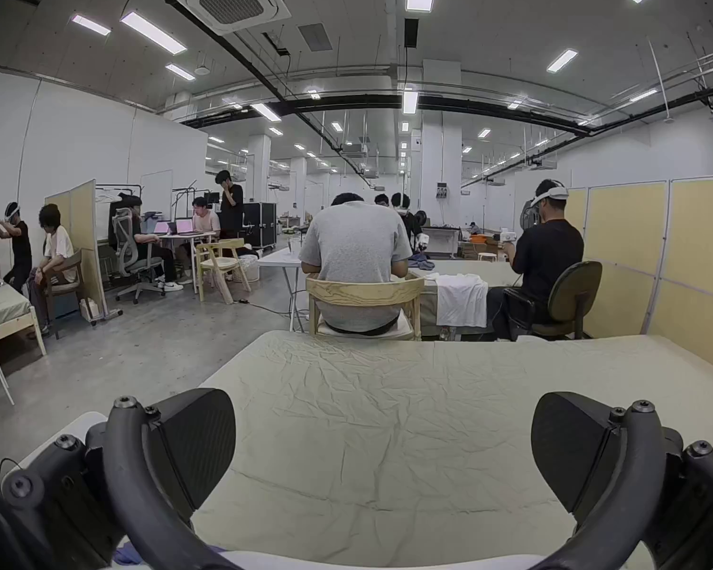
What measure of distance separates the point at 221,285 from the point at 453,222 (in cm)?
532.4

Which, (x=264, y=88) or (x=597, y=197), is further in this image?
(x=264, y=88)

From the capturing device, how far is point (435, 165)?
19.224 feet

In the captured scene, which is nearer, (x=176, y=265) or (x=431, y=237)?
(x=176, y=265)

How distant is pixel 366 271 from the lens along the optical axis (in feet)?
3.483

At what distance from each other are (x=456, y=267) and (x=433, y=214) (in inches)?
155.75

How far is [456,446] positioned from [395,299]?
637 millimetres

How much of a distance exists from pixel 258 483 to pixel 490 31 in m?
7.118

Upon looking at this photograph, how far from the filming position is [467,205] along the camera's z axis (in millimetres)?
6900

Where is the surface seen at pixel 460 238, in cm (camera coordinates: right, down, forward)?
(263.2, -115.8, 643.3)

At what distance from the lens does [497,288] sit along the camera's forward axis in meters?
1.722

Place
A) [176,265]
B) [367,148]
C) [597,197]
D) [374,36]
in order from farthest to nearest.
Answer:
[367,148]
[374,36]
[176,265]
[597,197]

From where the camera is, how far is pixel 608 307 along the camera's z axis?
151.9 cm

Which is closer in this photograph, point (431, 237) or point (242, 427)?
point (242, 427)

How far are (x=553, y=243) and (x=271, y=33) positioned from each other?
6.943 meters

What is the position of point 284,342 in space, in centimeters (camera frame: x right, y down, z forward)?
(-28.6, 22.9, 103.6)

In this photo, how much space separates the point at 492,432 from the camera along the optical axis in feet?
1.771

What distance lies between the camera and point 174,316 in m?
2.363

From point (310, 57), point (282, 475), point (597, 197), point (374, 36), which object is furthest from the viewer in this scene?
point (310, 57)

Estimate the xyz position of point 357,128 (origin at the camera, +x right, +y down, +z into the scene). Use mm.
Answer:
(-47, -4666, 7196)

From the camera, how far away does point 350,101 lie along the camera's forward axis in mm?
5213

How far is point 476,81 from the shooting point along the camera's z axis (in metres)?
5.325

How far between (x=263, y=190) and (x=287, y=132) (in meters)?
2.045
